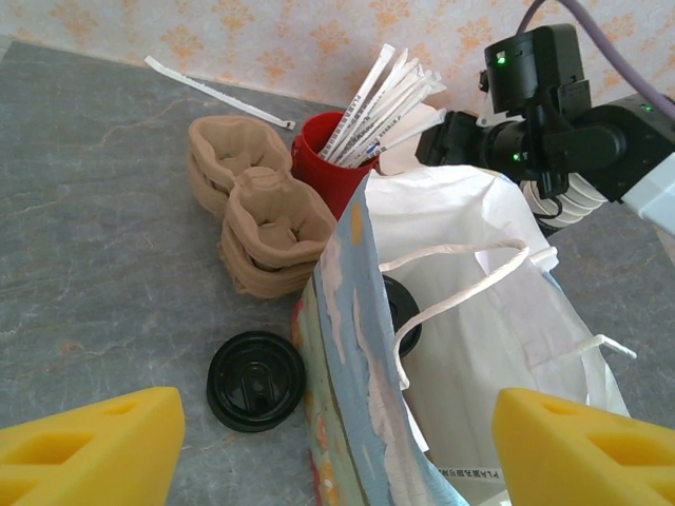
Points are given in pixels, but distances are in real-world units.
> Between the point at (315, 347) and the point at (42, 117), how far is it? Roughly is fine.
464 millimetres
> Depth estimate for the point at (551, 102), please. Roughly is fine.
335 millimetres
> What's the depth of the point at (315, 347) in this frame? Roughly is fine.
379 millimetres
> Between the point at (528, 125) and the point at (36, 259), what's closest to the camera?
the point at (528, 125)
> Would you say the point at (152, 308) sits under 300 millimetres away from the camera? (yes/no)
no
> Which of these is closer to the viewer: the point at (352, 247) or the point at (42, 117)?
the point at (352, 247)
